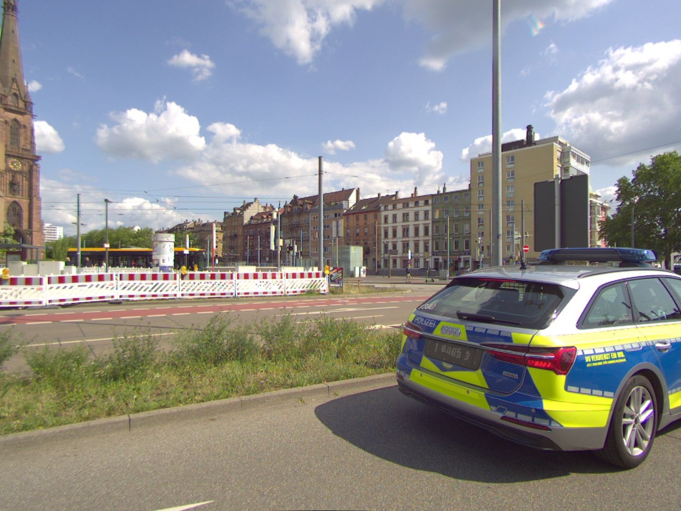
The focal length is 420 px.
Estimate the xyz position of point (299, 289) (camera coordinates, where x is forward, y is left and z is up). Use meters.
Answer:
(18.44, 1.82, -1.44)

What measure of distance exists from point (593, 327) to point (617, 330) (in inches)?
6.2

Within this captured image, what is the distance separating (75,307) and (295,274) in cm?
840

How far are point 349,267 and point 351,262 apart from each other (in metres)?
0.88

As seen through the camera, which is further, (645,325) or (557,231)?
(557,231)

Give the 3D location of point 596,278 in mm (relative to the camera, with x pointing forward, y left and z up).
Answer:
(3526, -2107, -181)

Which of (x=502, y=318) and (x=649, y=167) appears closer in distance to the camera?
(x=502, y=318)

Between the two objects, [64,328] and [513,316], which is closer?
[513,316]

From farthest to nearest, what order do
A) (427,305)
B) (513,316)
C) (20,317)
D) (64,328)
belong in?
(20,317) > (64,328) > (427,305) > (513,316)

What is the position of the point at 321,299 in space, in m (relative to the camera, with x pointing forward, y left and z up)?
(15.89, 0.74, -1.61)

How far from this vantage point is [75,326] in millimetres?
9229

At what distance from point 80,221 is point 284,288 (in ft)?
85.5

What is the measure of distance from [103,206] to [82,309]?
12165 millimetres

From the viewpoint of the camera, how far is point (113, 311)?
11814 millimetres

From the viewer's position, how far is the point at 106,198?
22.4 m

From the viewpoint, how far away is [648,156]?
74786 mm

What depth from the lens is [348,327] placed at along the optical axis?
7.25 meters

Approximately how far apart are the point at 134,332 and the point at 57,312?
4.53m

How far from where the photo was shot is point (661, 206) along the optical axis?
2720 inches

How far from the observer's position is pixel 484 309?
3.60m

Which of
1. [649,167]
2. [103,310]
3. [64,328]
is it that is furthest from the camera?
[649,167]

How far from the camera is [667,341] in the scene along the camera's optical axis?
3.57m

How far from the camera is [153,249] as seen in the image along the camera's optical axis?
20.6 m
